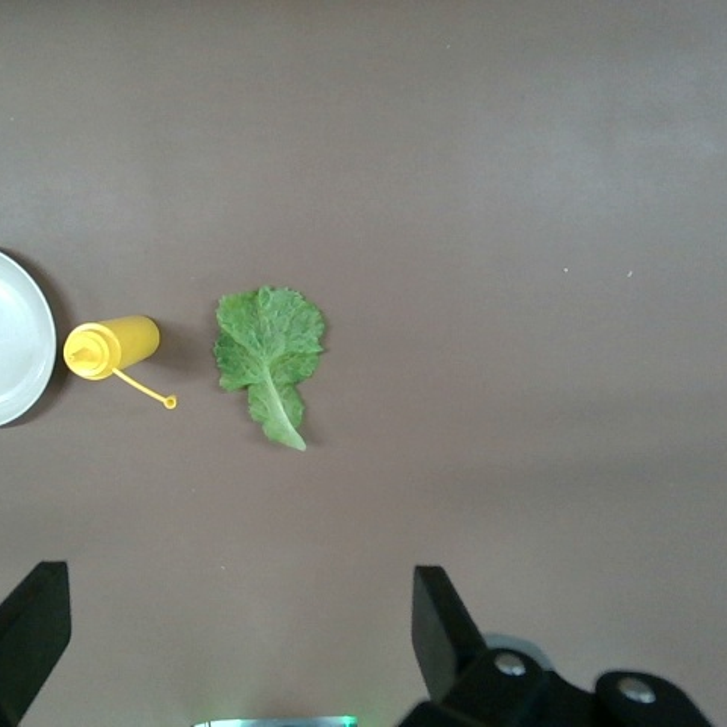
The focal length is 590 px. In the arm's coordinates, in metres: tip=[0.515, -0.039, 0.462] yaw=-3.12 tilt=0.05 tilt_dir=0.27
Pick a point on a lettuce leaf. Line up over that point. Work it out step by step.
Lettuce leaf: pixel (270, 355)
Going straight down, the gripper lands at: (293, 367)
Gap right in the picture ≈ -0.023 m
Gap up in the picture ≈ 0.014 m
Picture right, in the arm's axes = (cos(yaw), sin(yaw)) = (cos(-3.12), sin(-3.12)) = (-1.000, -0.022)
Picture up, in the arm's axes = (-sin(yaw), cos(yaw)) = (0.022, -1.000)
Move = gap right × picture right + gap up × picture up = -0.023 × (-1.000, -0.022) + 0.014 × (0.022, -1.000) = (0.023, -0.013) m
Goal = tip + move = (0.515, -0.039) + (0.023, -0.013) = (0.538, -0.052) m
Length of the move = √(0.023² + (-0.013)²) = 0.026 m
Lined up to begin with (within 0.02 m)? 0.026 ≥ 0.02, so no
